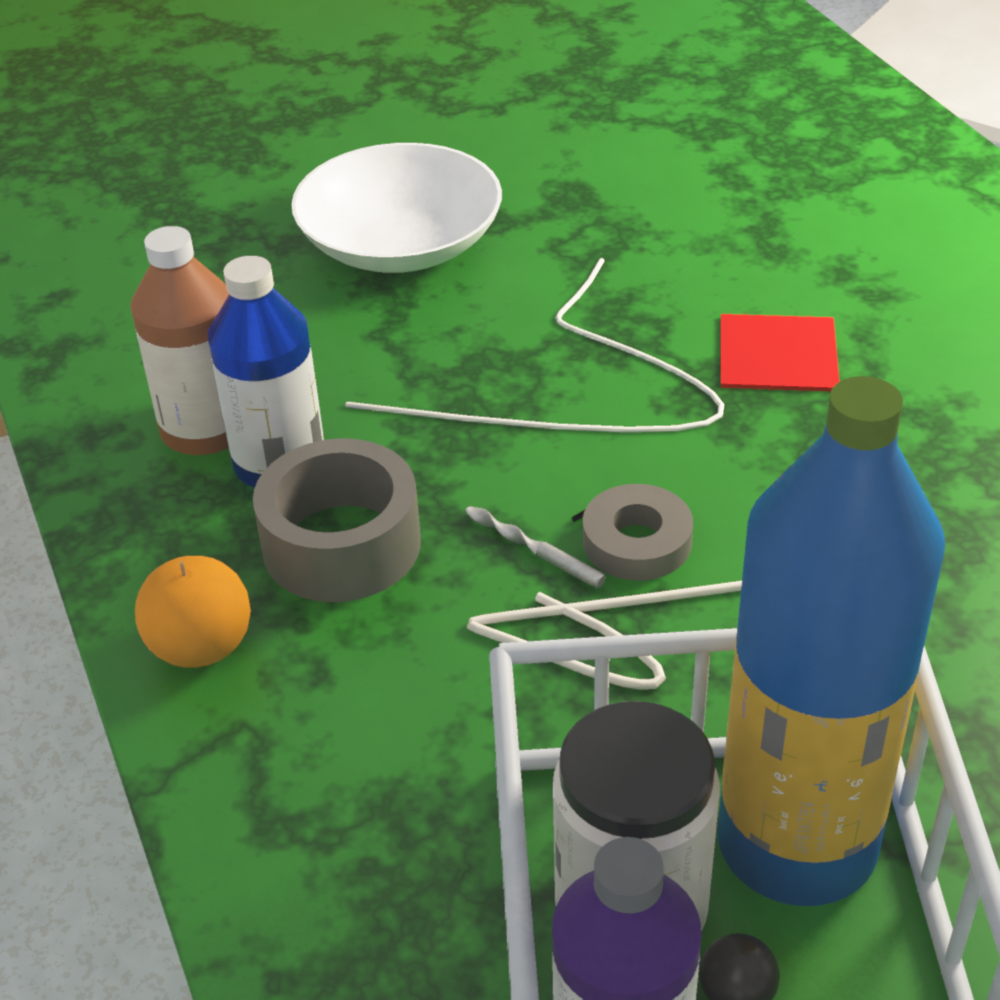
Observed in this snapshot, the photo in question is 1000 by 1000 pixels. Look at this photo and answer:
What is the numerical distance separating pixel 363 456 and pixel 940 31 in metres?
1.34

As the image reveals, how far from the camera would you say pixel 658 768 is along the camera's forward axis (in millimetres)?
767

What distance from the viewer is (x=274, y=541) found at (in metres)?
1.01

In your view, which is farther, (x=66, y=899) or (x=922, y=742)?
(x=66, y=899)

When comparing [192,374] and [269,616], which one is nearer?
[269,616]

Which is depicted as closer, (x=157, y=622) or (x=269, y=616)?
(x=157, y=622)

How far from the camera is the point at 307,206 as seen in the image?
4.323 feet

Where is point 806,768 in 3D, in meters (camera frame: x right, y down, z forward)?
(0.148, 0.130, 0.777)

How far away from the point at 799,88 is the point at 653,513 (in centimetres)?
61.0

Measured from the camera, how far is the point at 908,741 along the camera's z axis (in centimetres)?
93.2

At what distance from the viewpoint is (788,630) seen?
28.43 inches

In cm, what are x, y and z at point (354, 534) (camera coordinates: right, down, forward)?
(-9.1, 2.2, 100.5)

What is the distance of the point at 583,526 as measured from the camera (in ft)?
3.43

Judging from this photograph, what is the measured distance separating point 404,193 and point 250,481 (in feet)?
1.20

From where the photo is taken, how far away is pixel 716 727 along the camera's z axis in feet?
3.10

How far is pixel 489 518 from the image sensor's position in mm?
1068

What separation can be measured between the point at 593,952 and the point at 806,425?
53.5 cm
